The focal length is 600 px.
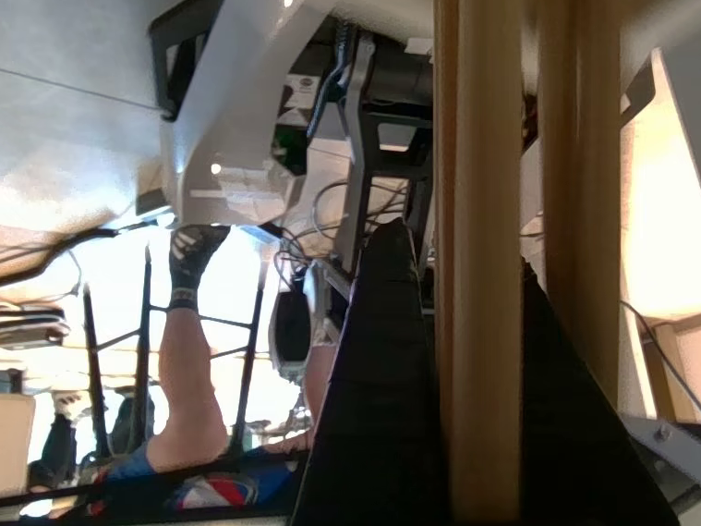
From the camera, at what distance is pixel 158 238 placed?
139.6cm

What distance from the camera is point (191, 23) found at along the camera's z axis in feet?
1.873

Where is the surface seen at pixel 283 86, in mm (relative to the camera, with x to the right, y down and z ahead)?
(-68, -181, 624)

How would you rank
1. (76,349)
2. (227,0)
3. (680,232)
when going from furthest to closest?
(76,349) > (680,232) > (227,0)

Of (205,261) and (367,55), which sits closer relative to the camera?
(367,55)

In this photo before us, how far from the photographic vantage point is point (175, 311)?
56.27 inches

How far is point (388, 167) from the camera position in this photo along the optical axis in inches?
29.59

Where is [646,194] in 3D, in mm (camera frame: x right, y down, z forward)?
(703, -162, 1395)

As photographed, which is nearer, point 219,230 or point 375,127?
point 375,127

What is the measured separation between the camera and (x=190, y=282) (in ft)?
4.714

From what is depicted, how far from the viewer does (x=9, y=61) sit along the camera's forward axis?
90.5 cm

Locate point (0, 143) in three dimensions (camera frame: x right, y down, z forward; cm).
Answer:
(-61.4, -20.9, 109.0)

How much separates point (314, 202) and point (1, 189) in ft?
2.051

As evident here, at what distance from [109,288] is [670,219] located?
4.927 feet

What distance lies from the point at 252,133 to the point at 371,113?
0.144 meters

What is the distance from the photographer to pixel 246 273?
1600mm

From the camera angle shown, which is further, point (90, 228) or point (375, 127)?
point (90, 228)

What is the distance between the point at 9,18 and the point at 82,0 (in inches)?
4.41

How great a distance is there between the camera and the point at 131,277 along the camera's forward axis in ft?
5.228

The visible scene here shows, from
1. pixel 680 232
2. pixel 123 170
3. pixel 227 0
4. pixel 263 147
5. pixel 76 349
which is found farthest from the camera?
pixel 76 349

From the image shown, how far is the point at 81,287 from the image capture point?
1656mm

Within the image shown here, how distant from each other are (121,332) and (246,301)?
36.2 cm

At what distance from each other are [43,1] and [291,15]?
459 millimetres
